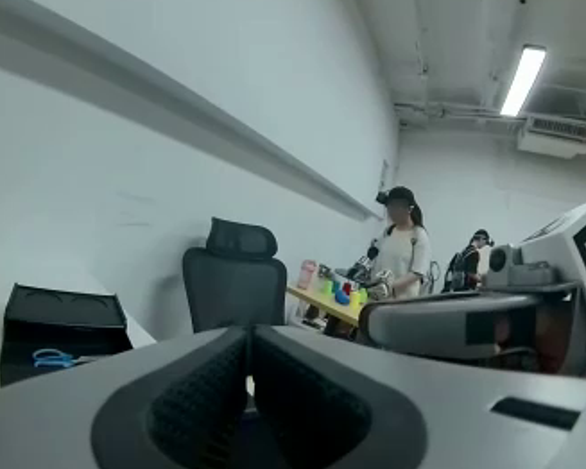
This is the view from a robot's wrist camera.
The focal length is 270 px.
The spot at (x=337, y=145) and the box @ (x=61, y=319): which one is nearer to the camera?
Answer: box @ (x=61, y=319)
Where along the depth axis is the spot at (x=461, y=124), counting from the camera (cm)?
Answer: 397
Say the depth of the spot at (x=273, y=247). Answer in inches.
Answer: 49
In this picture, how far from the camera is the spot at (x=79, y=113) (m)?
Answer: 0.59
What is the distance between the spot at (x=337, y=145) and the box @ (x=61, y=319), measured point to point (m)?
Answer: 2.00
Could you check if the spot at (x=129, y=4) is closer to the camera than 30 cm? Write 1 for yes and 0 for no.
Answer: 0
